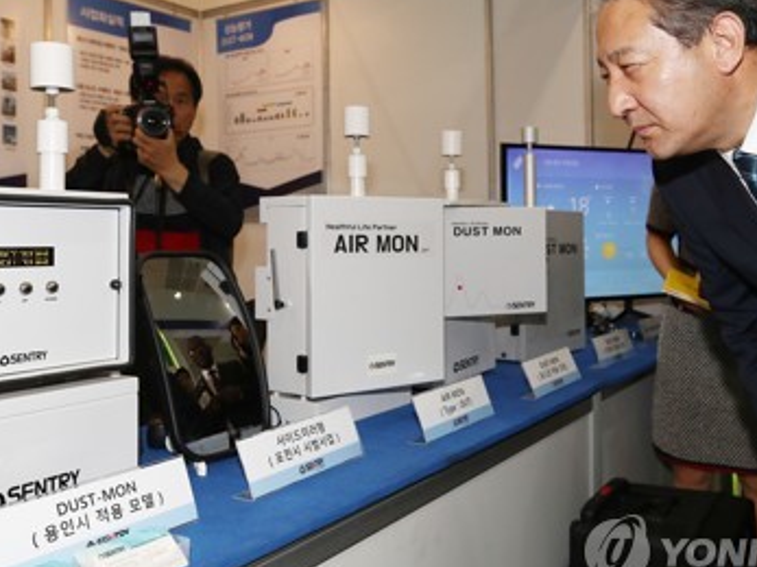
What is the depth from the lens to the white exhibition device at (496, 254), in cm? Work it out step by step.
Edges: (494, 205), (494, 317)
Actual size parallel to the image plane ≈ 23.3 cm
Size in pixels = 317 − 205 = 112 px
Focal length ≈ 750 px
Distance = focal length × actual size ÷ size in pixels = 750 × 23.3 ÷ 112 = 156.0 cm
